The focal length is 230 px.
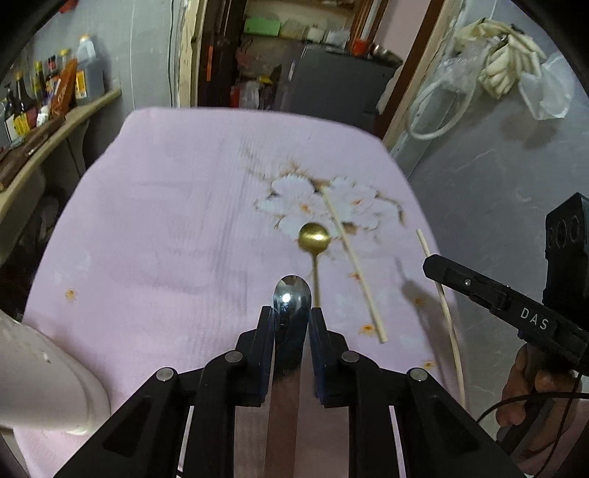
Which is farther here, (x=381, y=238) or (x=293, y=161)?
(x=293, y=161)

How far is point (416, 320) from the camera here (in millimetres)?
186

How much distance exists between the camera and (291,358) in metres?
0.113

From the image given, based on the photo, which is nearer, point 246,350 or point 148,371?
point 246,350

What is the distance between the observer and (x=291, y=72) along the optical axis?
0.780 meters

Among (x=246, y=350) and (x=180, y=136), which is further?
(x=180, y=136)

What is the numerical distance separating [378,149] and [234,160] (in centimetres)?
26.2

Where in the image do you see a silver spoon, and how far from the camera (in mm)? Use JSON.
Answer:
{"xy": [292, 298], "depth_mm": 127}

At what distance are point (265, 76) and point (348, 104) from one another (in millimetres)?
883

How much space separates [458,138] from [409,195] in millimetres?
470

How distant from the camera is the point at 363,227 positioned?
243 mm

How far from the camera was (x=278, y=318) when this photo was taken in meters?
0.122

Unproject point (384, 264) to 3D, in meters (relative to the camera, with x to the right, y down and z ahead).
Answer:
(0.094, 0.009, 0.216)

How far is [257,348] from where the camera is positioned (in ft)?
0.281

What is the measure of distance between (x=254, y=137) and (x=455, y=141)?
632 millimetres

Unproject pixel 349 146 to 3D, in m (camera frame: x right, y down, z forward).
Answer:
(0.097, -0.185, 0.340)

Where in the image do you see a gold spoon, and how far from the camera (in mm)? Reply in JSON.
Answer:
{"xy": [313, 238], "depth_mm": 201}

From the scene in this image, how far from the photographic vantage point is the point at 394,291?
199 mm

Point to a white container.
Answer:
(47, 378)

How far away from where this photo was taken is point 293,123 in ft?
1.122
